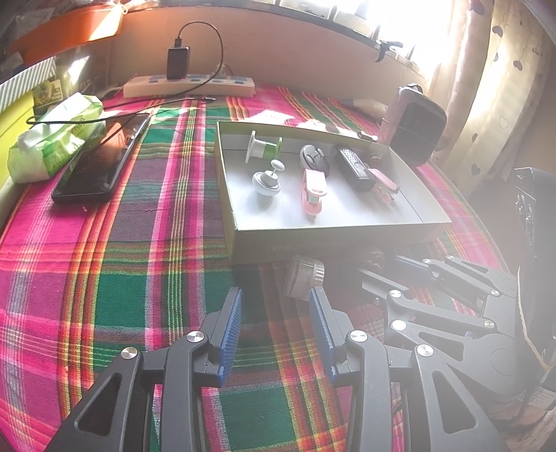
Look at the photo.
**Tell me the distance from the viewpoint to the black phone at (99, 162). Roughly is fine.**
7 in

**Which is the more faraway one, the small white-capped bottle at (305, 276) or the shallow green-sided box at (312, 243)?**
the shallow green-sided box

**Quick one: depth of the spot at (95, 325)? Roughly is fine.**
4 in

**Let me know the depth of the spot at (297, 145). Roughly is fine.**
10 in

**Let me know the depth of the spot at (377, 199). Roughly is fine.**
10 in

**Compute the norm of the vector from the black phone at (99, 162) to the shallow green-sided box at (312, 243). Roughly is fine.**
9 in

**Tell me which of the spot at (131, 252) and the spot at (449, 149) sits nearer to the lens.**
the spot at (131, 252)

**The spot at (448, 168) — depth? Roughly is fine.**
29 in

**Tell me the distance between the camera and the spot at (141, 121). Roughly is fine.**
9 in

